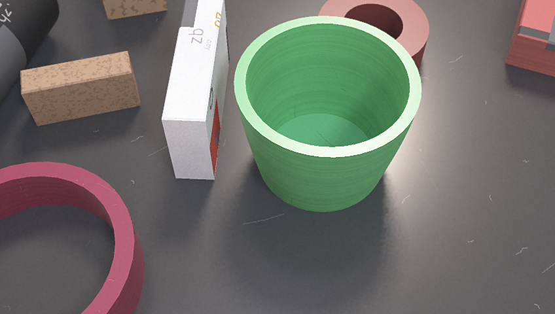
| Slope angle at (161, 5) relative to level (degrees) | 90 deg |
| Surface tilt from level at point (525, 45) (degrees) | 90 deg |
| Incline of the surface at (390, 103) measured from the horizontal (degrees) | 82 deg |
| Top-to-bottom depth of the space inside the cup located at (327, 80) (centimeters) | 5 cm |
